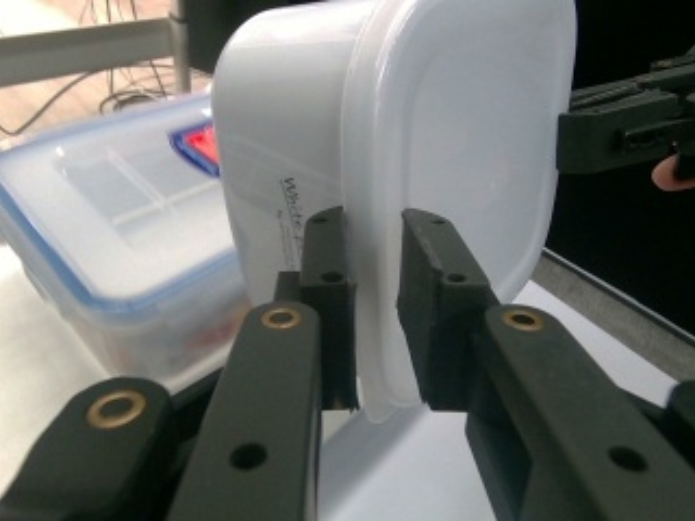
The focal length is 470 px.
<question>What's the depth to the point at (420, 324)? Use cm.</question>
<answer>9.3</answer>
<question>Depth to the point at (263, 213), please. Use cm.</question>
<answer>16.7</answer>
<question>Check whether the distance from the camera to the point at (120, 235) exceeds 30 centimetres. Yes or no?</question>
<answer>No</answer>
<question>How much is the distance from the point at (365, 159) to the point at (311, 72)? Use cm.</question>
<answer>3.3</answer>
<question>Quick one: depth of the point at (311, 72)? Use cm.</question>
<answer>12.7</answer>
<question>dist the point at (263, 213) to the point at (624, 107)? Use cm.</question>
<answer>13.5</answer>
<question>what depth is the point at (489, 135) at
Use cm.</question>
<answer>17.5</answer>
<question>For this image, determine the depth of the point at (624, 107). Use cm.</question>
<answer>16.9</answer>
